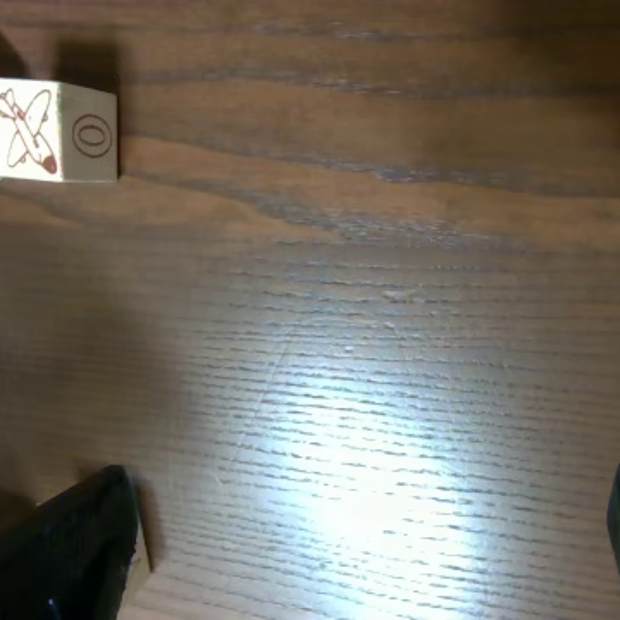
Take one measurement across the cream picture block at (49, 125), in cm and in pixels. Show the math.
Real size: about 2.9 cm
Edges: (49, 81), (49, 179)
Size in pixels = 179 - 81 = 98 px
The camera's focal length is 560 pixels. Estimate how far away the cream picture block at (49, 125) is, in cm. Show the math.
Distance = focal length * real size / size in pixels = 560 * 2.9 / 98 = 16.6 cm
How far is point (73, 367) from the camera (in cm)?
22.4
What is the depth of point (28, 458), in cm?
23.9
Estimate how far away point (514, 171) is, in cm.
17.3
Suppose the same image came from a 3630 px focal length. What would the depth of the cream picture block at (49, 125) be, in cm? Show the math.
Distance = focal length * real size / size in pixels = 3630 * 2.9 / 98 = 107.4 cm
